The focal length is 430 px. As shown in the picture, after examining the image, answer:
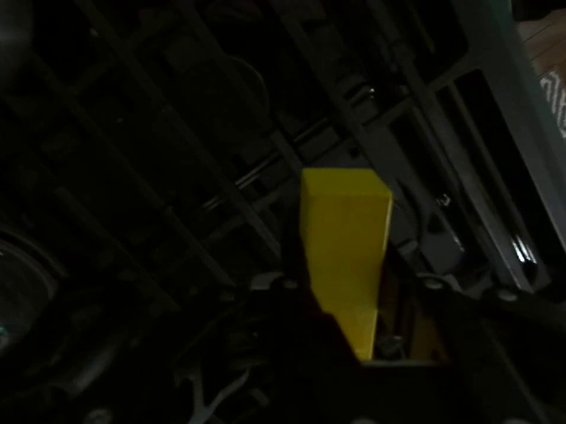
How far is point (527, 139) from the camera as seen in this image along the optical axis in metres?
0.338

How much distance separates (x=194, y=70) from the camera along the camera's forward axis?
0.315 meters

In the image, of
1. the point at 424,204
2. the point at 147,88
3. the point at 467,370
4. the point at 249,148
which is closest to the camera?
the point at 467,370

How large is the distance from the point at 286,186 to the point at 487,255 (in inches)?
7.82

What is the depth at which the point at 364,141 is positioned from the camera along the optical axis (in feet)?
1.056

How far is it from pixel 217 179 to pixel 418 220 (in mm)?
194

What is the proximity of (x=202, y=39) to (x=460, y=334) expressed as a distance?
0.252 m

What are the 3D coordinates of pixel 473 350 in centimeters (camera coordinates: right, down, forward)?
(4.0, 2.9, 9.2)

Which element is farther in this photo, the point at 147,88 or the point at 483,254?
the point at 483,254

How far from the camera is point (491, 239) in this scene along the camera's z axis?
0.377m

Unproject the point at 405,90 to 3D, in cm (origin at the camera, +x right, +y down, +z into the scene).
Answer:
(8.8, -8.8, 32.0)

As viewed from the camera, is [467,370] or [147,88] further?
[147,88]

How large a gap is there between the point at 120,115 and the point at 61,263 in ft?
0.409

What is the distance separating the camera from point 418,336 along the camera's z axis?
121 mm

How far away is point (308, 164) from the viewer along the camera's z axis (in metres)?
0.336

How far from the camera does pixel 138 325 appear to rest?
0.929ft

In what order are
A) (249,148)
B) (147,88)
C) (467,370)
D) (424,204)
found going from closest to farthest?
(467,370) → (147,88) → (249,148) → (424,204)

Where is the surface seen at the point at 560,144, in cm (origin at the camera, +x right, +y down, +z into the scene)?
(21.2, -5.2, 34.6)

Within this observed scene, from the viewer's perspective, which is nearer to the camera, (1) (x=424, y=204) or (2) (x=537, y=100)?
(2) (x=537, y=100)

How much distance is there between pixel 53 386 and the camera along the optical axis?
9.31 inches

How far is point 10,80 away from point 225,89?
13.9cm

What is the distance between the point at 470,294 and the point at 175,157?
30.1 centimetres

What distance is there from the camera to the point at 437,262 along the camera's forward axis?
41.7 cm
